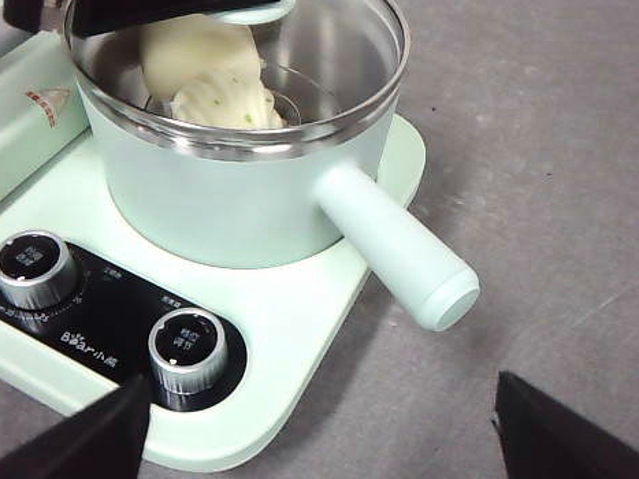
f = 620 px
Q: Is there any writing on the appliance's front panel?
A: Yes, there is.
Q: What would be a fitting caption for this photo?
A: Pale food sits inside a mint-green pot on a matching countertop appliance.
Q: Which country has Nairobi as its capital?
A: Kenya
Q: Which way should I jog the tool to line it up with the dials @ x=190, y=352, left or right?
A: Left
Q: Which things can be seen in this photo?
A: A pot with a handle, pale food inside it, an appliance base with two knobs, dark gripper parts and a grey surface.
